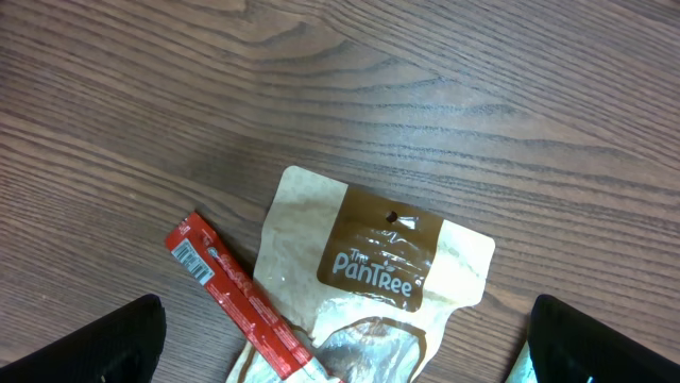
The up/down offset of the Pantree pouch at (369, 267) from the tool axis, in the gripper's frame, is 6.7 cm down.
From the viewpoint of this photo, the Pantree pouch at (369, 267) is 22.0 cm away.
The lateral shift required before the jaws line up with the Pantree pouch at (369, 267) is 1.8 cm to the right.
